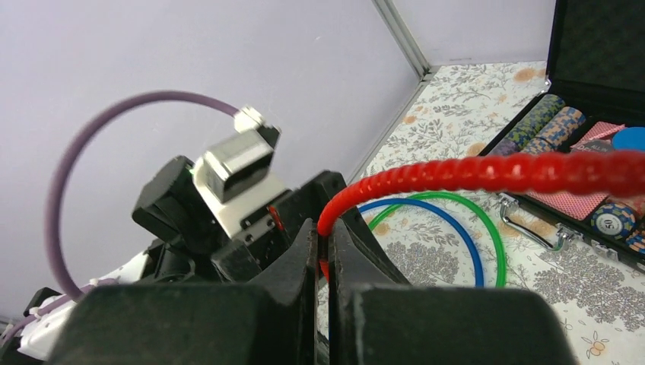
dist the point at (247,57) to the point at (529,224)? Measure in mm. Format: JSON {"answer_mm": 612}
Compare the depth of the point at (470,275) and the point at (198,122). Which is farther? Format: JSON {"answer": "point at (198,122)"}
what is distance of the point at (83,279) to the camera
Measure in mm. Format: JSON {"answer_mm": 640}
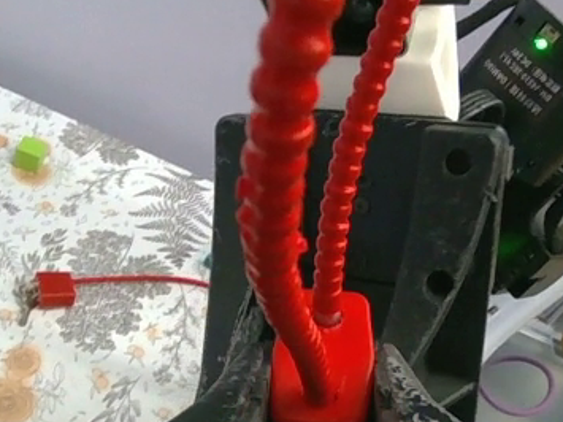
dist the point at (95,61) to the point at (97,406)? Measure in mm. Format: JSON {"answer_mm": 426}
Compare the depth of the point at (535,276) and the point at (387,253). Which is farther? Format: JSON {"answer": "point at (535,276)"}
what is distance of the point at (37,319) to the camera
Measure in mm. Format: JSON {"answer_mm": 624}
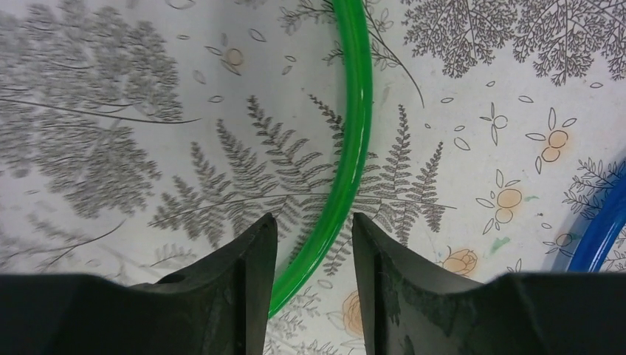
dist the point at (214,92) to the point at (305,24)? Measure in mm. Format: JSON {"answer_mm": 53}
Compare the depth of the point at (204,229) and the point at (305,24). Which is farther? Format: JSON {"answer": "point at (204,229)"}
what is distance of the point at (241,97) to the camera
Measure in mm. Format: JSON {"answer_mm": 153}
